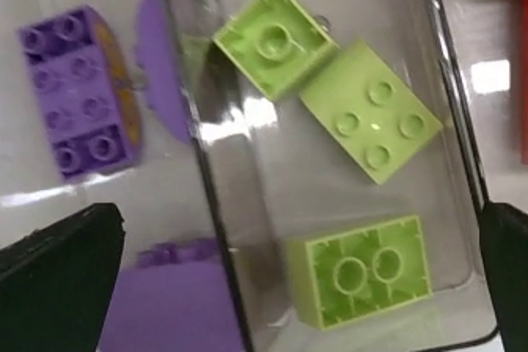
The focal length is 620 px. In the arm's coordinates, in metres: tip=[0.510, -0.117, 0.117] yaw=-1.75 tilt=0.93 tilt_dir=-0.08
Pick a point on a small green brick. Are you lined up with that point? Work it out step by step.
Small green brick: at (373, 115)
Spot straight below the gripper: (339, 198)
Offset right in the picture ~ 0.015 m
Offset up in the picture ~ 0.030 m
Picture right, in the arm's axes = (cos(yaw), sin(yaw)) = (cos(-1.75), sin(-1.75)) = (-0.178, -0.984)
Picture up, in the arm's axes = (-sin(yaw), cos(yaw)) = (0.984, -0.178)
Move = offset right * picture right + offset up * picture up = 0.015 * (-0.178, -0.984) + 0.030 * (0.984, -0.178) = (0.027, -0.020) m
Target = tip + move = (0.510, -0.117) + (0.027, -0.020) = (0.537, -0.137) m
Distance to move = sqrt(0.027**2 + (-0.020)**2) = 0.034 m
Lined up (within 0.02 m)? 0.034 >= 0.02, so no
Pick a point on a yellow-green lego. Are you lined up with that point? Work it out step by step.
Yellow-green lego: at (363, 272)
Spot straight below the gripper: (339, 198)
Offset right in the picture ~ 0.011 m
Offset up in the picture ~ -0.025 m
Picture right, in the arm's axes = (cos(yaw), sin(yaw)) = (cos(-1.75), sin(-1.75)) = (-0.178, -0.984)
Picture up, in the arm's axes = (-sin(yaw), cos(yaw)) = (0.984, -0.178)
Move = offset right * picture right + offset up * picture up = 0.011 * (-0.178, -0.984) + (-0.025) * (0.984, -0.178) = (-0.027, -0.006) m
Target = tip + move = (0.510, -0.117) + (-0.027, -0.006) = (0.483, -0.123) m
Distance to move = sqrt((-0.027)**2 + (-0.006)**2) = 0.028 m
Lined up (within 0.02 m)? 0.028 >= 0.02, so no
